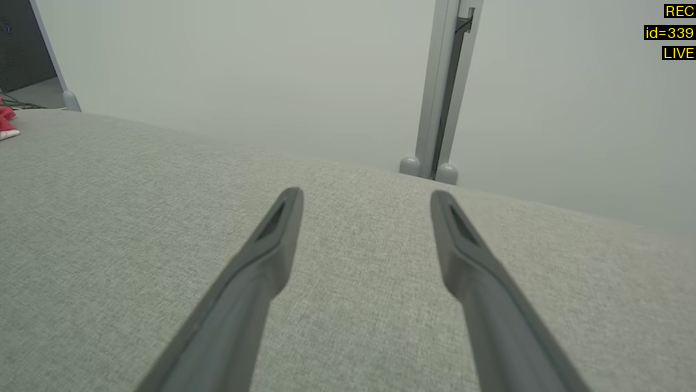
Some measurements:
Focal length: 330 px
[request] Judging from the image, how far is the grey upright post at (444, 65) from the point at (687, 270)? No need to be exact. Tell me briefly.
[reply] 41 cm
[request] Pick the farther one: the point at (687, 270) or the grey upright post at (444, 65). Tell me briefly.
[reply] Farther: the grey upright post at (444, 65)
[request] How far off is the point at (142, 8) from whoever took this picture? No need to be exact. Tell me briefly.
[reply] Looks like 67 cm.
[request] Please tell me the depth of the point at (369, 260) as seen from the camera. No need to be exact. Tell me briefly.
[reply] About 21 cm.
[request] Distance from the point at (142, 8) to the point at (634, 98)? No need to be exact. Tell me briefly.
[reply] The distance is about 91 cm.
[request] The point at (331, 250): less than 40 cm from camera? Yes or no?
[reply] Yes
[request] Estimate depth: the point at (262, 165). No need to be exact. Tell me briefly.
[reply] The point at (262, 165) sits about 33 cm away.
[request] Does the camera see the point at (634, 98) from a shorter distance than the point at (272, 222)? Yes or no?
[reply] No
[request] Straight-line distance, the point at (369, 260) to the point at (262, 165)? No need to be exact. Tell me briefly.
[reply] About 17 cm.
